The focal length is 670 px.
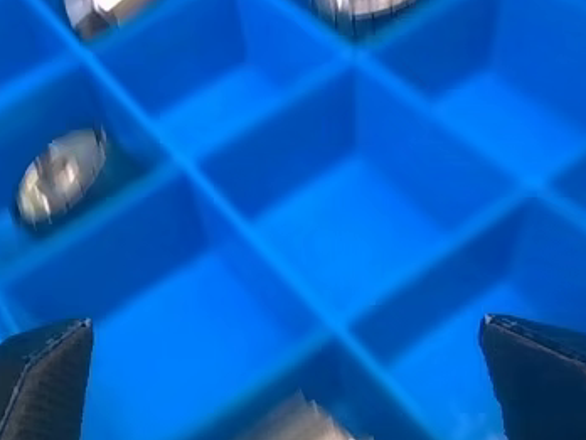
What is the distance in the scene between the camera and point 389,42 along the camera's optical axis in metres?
0.177

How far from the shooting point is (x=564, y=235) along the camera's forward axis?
137 millimetres

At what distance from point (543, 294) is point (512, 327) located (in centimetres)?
6.0

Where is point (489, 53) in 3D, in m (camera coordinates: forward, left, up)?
(0.201, -0.055, 0.047)

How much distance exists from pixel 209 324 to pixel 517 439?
0.084 metres

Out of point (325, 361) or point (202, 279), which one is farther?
point (202, 279)

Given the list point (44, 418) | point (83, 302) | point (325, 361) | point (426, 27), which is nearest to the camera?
point (44, 418)

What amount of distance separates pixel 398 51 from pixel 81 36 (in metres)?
0.099

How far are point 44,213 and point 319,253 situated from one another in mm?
71

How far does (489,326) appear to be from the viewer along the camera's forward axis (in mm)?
101

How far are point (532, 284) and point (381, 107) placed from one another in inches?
2.15

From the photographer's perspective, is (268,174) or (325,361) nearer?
(325,361)

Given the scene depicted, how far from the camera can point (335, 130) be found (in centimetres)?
17.9

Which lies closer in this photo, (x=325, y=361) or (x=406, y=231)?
(x=325, y=361)

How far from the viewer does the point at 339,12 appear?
19.7cm

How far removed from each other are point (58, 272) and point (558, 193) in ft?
0.371

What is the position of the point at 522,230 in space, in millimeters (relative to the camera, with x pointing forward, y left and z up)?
(146, -48, -3)

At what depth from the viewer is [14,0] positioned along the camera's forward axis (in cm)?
20.7

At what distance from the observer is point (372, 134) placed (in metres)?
0.176

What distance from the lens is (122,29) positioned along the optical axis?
0.189 m

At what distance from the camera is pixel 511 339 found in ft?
0.312

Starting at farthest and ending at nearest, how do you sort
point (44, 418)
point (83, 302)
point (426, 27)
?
point (426, 27) > point (83, 302) > point (44, 418)

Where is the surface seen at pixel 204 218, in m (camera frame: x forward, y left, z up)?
(0.160, 0.022, 0.000)
